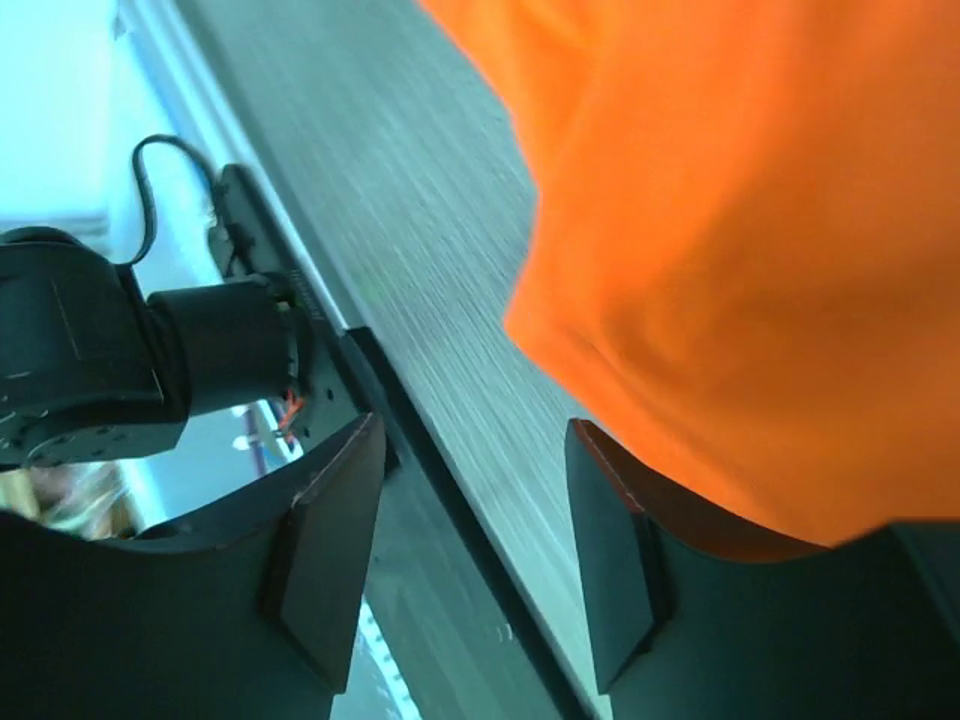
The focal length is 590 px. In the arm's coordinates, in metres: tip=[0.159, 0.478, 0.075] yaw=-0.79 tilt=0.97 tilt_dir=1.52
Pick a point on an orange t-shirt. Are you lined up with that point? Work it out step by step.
Orange t-shirt: pixel (738, 288)
Going straight down, the gripper lands at: (578, 395)
Offset right in the picture ≈ 0.047 m
Offset up in the picture ≈ 0.036 m
Picture right, in the arm's axes = (cos(yaw), sin(yaw)) = (cos(-0.79), sin(-0.79)) = (0.704, -0.710)
Picture up, in the arm's axes = (-sin(yaw), cos(yaw)) = (0.710, 0.704)
Move = offset right * picture right + offset up * picture up = 0.047 * (0.704, -0.710) + 0.036 * (0.710, 0.704) = (0.059, -0.008) m
Goal = tip + move = (0.159, 0.478) + (0.059, -0.008) = (0.218, 0.470) m
Length of the move = sqrt(0.059^2 + (-0.008)^2) = 0.060 m
Lined up (within 0.02 m)? 0.060 >= 0.02, so no
